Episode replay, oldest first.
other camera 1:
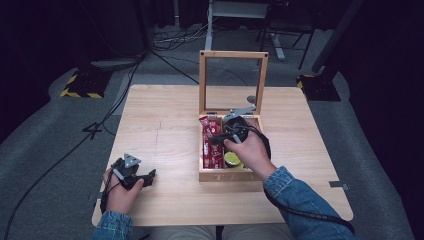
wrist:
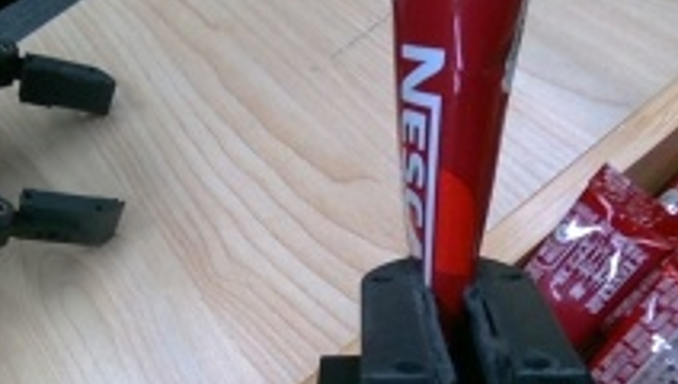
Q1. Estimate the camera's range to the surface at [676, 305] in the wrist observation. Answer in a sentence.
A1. The surface at [676, 305] in the wrist observation lies at roughly 0.148m from the camera.

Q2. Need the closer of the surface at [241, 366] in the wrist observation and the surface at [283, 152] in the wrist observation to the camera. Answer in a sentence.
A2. Between the surface at [283, 152] in the wrist observation and the surface at [241, 366] in the wrist observation, the nearer to the camera turns out to be the surface at [241, 366] in the wrist observation.

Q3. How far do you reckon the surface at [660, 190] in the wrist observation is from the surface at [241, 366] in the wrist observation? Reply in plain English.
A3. Straight-line distance, the surface at [660, 190] in the wrist observation to the surface at [241, 366] in the wrist observation: 0.157m.

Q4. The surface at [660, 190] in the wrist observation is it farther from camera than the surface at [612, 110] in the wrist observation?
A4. no

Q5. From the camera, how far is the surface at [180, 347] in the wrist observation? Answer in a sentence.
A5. The surface at [180, 347] in the wrist observation is at a depth of 0.269m.

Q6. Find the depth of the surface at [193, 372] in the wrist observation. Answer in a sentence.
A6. The surface at [193, 372] in the wrist observation lies at roughly 0.261m from the camera.

